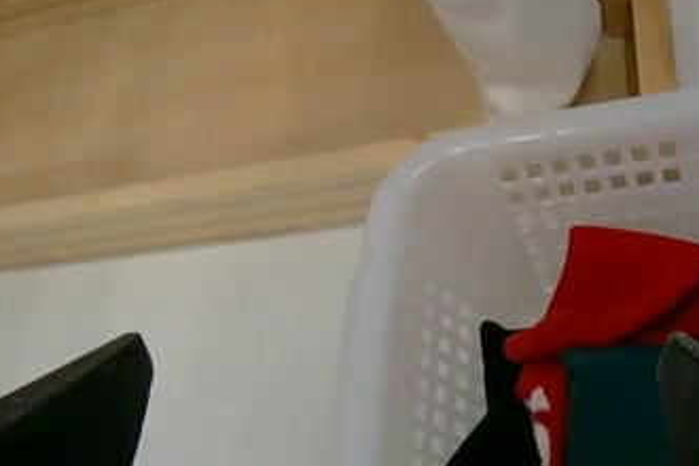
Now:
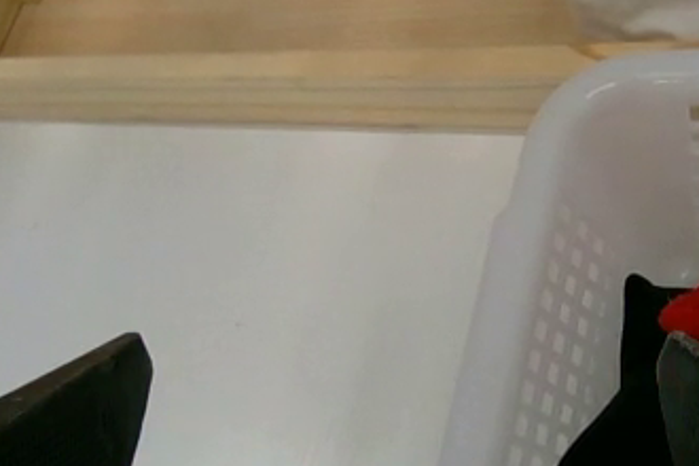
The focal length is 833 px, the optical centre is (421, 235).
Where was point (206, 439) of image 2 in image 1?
out of view
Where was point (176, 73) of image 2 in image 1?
[72, 212]
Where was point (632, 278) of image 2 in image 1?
[485, 325]
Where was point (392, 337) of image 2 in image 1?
[295, 420]
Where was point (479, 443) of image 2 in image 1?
out of view
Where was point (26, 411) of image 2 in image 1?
on the gripper
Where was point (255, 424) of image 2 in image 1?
out of view
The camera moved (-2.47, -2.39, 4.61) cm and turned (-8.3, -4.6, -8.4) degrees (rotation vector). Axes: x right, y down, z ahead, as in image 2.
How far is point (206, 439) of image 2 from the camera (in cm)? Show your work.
Match in image 1: out of view, so can't triangulate
Estimated depth ~ 40.0 cm
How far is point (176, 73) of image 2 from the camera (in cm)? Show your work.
Match in image 1: (72, 212)
Lens distortion: small
Corrected for the turn = (72, 212) rotated by (8.3, 4.6, 8.4) degrees = (158, 47)
Shift in y = 47 - 73 = -26 px
Pixels from centre = 47 - 235 = -188 px
Depth = (focal length * move down - pixels from centre * move ahead) / shift = (833 * (-2.39) - (-188) * 4.61) / (-26) = (-1990.87 - (-866.68)) / (-26) = -1124.19 / (-26) = 43.2 cm
